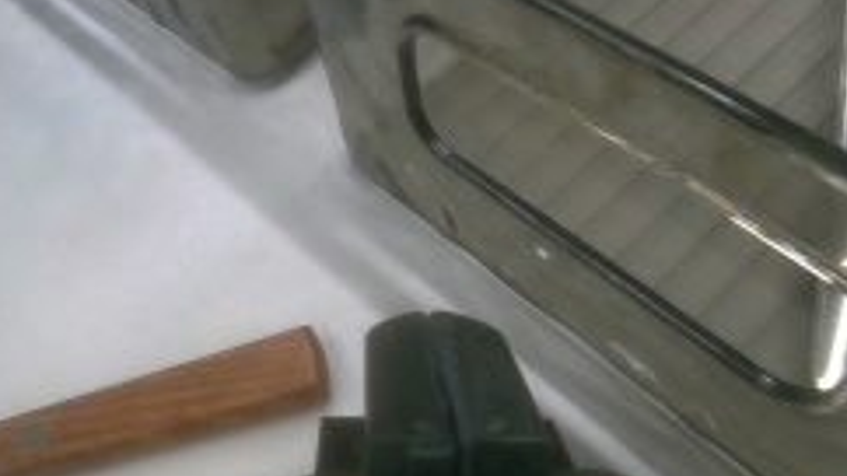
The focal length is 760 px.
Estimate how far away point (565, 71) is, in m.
0.100
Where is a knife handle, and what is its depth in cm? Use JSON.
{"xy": [264, 379], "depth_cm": 15.2}
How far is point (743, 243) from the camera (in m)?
0.159
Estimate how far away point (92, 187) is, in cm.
19.7
